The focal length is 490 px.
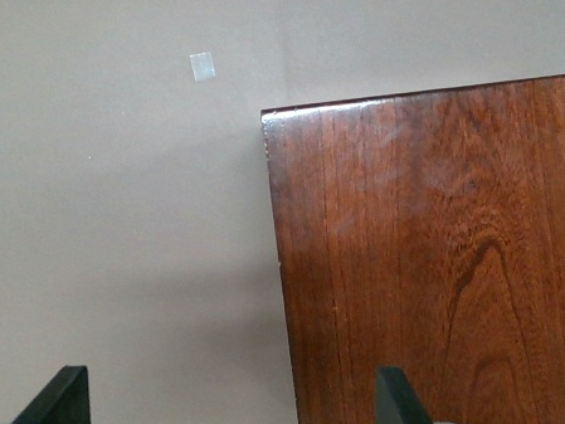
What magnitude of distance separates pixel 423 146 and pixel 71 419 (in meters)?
0.289

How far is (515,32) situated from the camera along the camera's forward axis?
1.813ft

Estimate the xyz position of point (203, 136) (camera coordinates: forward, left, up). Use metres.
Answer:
(0.551, 0.091, 0.086)

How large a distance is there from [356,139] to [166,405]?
41.8cm

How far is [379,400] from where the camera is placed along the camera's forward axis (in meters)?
0.150

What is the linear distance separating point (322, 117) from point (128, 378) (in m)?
0.413

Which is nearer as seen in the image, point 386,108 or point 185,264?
point 386,108

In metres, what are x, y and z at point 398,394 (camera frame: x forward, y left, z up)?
(0.132, -0.031, -0.048)

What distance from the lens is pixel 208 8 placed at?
0.533m

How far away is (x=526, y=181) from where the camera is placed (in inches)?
14.17

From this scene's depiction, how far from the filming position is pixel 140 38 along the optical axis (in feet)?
1.751

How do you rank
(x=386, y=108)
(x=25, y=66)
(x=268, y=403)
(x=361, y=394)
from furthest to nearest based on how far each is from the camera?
(x=268, y=403), (x=25, y=66), (x=361, y=394), (x=386, y=108)

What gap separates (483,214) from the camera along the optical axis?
0.361m

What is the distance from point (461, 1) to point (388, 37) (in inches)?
3.58

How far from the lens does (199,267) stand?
1.866 ft

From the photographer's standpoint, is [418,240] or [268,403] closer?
[418,240]

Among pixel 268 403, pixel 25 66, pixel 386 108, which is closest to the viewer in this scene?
pixel 386 108

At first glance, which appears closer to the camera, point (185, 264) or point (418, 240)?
point (418, 240)

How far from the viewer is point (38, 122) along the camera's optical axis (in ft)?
1.771

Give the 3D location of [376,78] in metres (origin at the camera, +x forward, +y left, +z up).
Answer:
(0.552, -0.107, 0.151)

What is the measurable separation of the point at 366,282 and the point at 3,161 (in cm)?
43.7

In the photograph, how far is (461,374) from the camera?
0.376 meters

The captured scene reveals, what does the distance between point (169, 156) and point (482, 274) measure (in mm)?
351
